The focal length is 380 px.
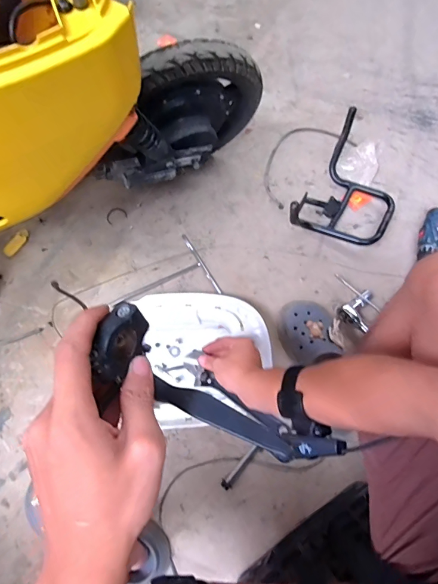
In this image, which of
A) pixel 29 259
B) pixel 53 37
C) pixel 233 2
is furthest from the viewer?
pixel 233 2

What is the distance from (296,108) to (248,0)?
1.663 feet

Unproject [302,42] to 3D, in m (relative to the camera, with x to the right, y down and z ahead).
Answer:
(0.261, -0.782, 1.178)

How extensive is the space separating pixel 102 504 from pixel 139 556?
20.52 inches

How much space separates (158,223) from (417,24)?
1.084 m

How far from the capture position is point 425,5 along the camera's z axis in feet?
4.104

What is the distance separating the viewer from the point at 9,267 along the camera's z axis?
852mm

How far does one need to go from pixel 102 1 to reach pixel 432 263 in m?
0.435

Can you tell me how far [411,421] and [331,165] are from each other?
757 millimetres

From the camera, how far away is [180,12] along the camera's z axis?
4.061 feet

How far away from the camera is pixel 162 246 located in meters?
0.890

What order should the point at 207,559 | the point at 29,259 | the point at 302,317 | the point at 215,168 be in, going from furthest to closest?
the point at 215,168 → the point at 29,259 → the point at 302,317 → the point at 207,559

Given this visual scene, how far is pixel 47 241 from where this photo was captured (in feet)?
2.924

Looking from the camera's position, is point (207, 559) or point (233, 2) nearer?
point (207, 559)

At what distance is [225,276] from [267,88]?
0.616 metres

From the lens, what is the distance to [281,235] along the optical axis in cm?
89.8

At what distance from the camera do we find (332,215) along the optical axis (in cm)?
92.1

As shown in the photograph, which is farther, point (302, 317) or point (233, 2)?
point (233, 2)

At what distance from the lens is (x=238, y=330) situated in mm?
792

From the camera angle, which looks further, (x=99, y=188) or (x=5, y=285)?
(x=99, y=188)

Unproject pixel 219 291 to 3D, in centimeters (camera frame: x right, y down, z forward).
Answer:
(0.2, -0.1, 84.6)

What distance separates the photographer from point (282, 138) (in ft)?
3.340

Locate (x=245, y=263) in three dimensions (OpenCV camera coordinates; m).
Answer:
(0.061, -0.065, 0.869)
